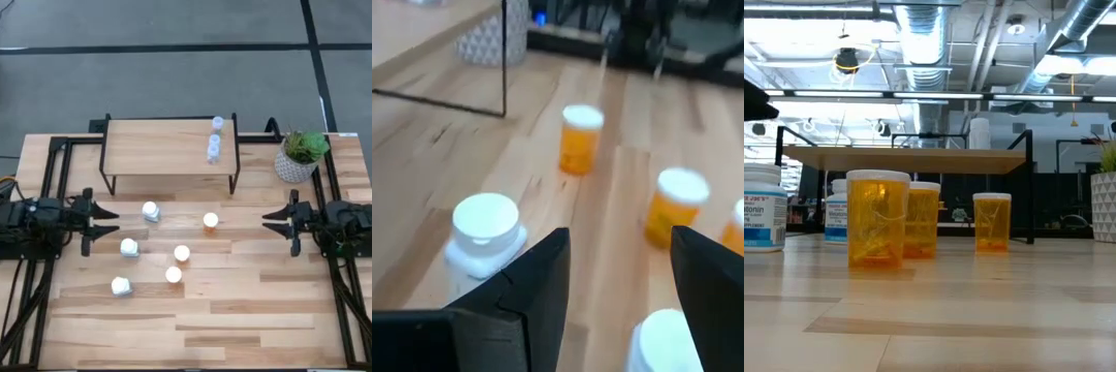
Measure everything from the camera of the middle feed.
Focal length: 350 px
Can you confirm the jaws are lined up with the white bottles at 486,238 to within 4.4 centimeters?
No
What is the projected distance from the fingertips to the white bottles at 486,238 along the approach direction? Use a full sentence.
The approach depth from the fingertips to the white bottles at 486,238 is about 7.9 centimeters.
